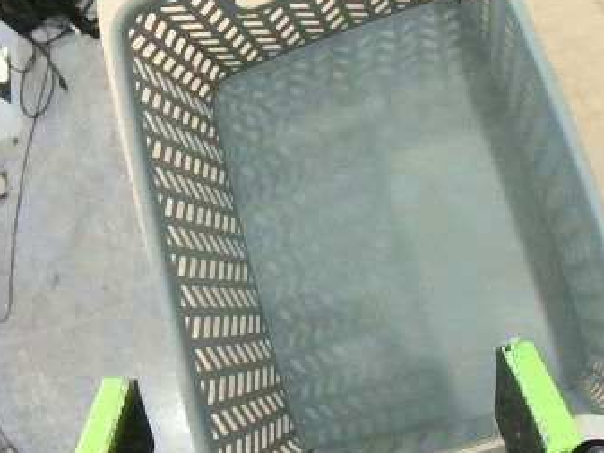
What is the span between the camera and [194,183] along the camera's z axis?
0.403 meters

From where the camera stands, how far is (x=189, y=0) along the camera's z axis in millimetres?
374

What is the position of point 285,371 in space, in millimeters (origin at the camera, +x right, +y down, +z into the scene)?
(-11, 99, 433)

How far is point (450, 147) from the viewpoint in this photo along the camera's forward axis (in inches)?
16.54

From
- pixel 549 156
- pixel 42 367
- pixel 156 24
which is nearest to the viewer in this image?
pixel 549 156

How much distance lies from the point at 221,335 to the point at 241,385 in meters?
0.032

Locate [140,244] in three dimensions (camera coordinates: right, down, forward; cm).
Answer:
(-37.6, 4.4, 148.2)

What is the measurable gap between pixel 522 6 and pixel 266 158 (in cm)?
21.8

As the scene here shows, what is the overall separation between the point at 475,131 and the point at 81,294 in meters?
1.304

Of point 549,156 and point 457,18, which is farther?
point 457,18

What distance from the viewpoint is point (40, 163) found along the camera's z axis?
1.611m

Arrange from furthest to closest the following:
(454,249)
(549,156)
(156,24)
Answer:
(454,249) → (156,24) → (549,156)

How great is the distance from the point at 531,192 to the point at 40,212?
1.448 metres

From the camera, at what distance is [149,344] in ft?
4.741

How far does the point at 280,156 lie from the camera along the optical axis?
45.3cm

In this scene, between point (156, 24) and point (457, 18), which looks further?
point (457, 18)

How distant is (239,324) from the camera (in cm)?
40.3

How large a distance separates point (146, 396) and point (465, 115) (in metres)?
1.210

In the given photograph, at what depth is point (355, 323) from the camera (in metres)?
0.424

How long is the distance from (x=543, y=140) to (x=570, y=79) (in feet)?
0.344

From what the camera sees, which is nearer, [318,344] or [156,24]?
[156,24]

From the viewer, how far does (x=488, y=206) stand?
0.409m

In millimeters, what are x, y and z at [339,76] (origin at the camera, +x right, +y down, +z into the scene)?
(26, -106, 448)
